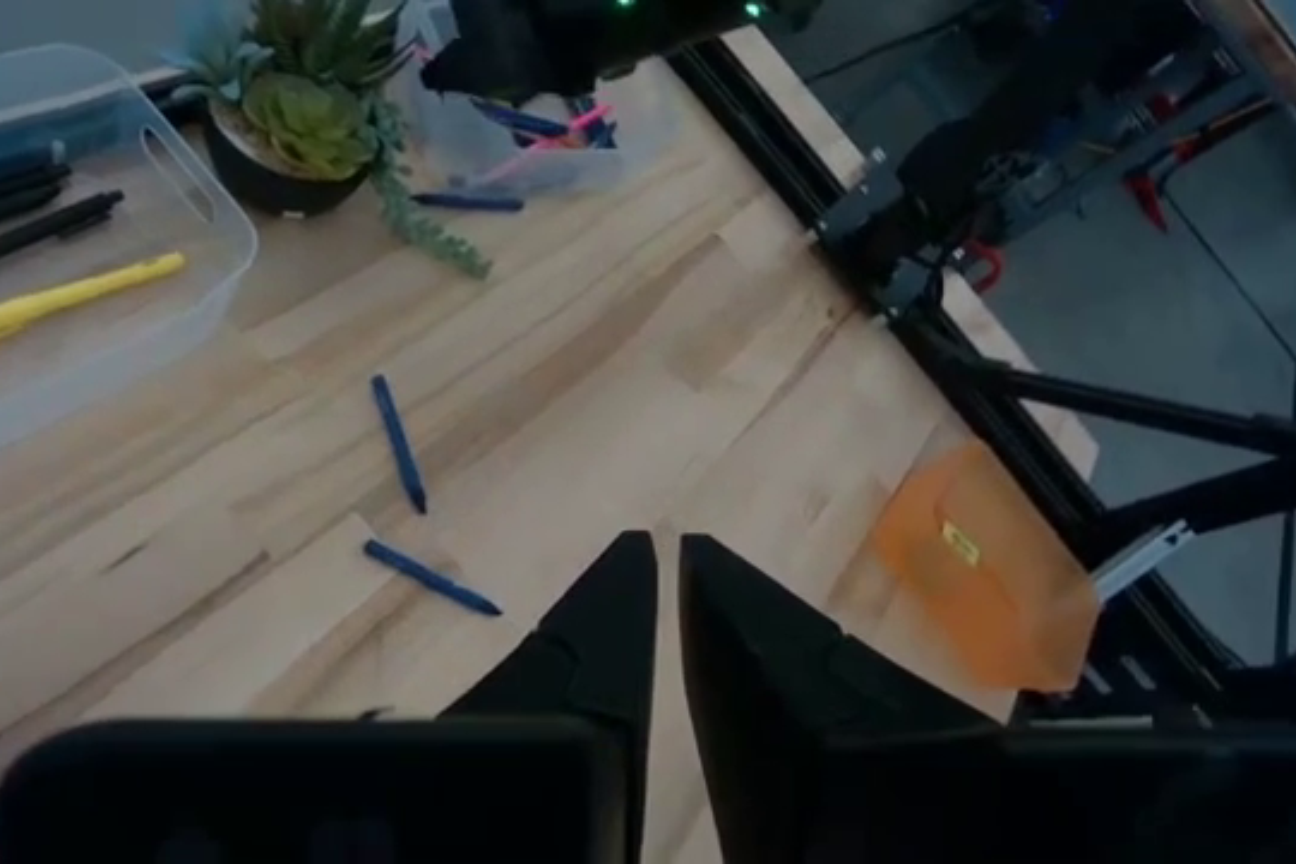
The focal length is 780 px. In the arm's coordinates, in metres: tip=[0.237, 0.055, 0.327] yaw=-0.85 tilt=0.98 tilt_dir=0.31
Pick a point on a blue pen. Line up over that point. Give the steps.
Blue pen: pixel (375, 550)
Going straight down, the gripper lands at: (254, 787)
Offset right in the picture ≈ 0.037 m
Offset up in the picture ≈ 0.123 m
Picture right, in the arm's axes = (cos(yaw), sin(yaw)) = (cos(-0.85), sin(-0.85)) = (0.660, -0.751)
Picture up, in the arm's axes = (-sin(yaw), cos(yaw)) = (0.751, 0.660)
Move = offset right × picture right + offset up × picture up = 0.037 × (0.660, -0.751) + 0.123 × (0.751, 0.660) = (0.117, 0.053) m
Goal = tip + move = (0.237, 0.055) + (0.117, 0.053) = (0.354, 0.108) m
Distance to move = √(0.117² + 0.053²) = 0.128 m
Lined up to begin with (within 0.02 m)? 0.128 ≥ 0.02, so no
